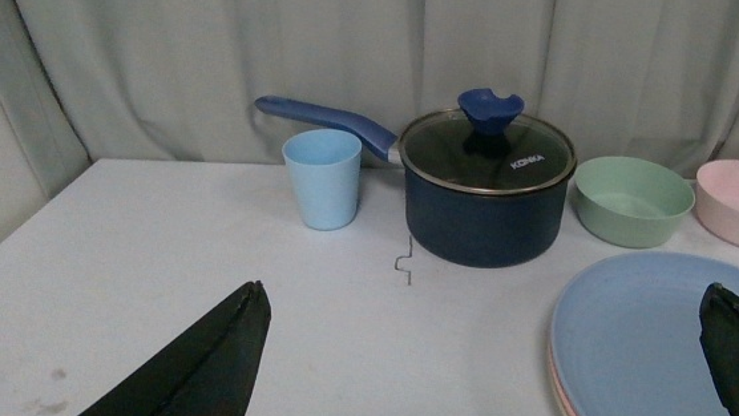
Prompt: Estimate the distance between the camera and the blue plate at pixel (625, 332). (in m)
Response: 0.417

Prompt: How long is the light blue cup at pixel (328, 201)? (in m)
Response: 0.102

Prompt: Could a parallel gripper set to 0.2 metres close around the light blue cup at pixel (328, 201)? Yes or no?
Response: yes

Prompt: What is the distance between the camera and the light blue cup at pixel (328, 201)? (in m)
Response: 0.515

